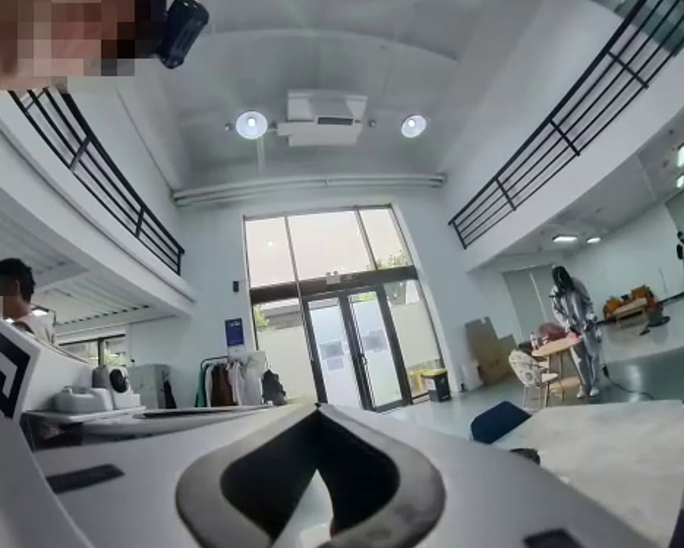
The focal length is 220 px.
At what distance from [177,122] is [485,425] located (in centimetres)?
578.2

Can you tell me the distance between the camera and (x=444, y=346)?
161.98 inches

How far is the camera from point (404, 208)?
210.17 inches

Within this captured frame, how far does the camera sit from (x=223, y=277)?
381.2 centimetres

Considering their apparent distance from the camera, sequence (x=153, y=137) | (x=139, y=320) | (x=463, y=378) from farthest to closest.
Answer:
(x=463, y=378), (x=139, y=320), (x=153, y=137)

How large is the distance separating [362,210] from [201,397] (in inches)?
198.46

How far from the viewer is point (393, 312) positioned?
445.2 cm

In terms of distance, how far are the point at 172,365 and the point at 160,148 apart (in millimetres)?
3760

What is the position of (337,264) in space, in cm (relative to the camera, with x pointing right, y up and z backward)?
(-9.0, 20.3, -464.7)

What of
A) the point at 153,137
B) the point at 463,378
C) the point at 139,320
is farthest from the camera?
the point at 463,378

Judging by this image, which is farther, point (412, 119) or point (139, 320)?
point (412, 119)

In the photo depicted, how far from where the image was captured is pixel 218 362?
292.0cm

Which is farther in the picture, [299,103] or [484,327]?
[484,327]

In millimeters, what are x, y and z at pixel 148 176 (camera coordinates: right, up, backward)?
(-3198, 1755, -2859)

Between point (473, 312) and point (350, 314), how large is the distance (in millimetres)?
2756

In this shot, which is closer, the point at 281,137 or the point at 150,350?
the point at 150,350

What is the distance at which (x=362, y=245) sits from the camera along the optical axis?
4968 millimetres

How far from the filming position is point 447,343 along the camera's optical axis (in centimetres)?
408.8

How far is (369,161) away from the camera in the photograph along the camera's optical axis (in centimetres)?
545.0

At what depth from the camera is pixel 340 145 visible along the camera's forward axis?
4992 mm

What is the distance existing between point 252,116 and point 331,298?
3593mm

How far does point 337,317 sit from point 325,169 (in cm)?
341.2

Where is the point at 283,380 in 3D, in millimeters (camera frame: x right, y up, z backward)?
(-1027, -1873, -3548)
